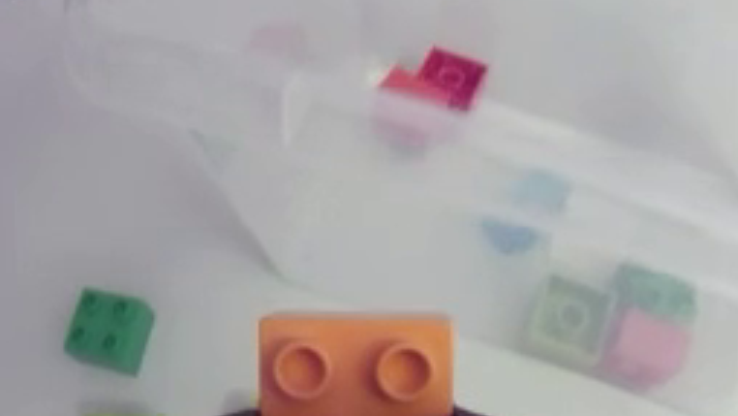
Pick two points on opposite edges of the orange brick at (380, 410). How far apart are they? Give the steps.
Physical size: about 3.0 cm
Edges: (260, 410), (451, 410)
Size in pixels = 451 - 260 = 191 px
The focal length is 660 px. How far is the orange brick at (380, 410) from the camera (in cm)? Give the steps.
Distance from the camera = focal length * physical size / size in pixels = 660 * 3.0 / 191 = 10.4 cm
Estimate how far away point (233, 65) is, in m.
0.130
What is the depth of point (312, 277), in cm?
28.6
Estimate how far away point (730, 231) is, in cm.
11.3
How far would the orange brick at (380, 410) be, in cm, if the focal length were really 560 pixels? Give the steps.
Distance from the camera = focal length * physical size / size in pixels = 560 * 3.0 / 191 = 8.8 cm
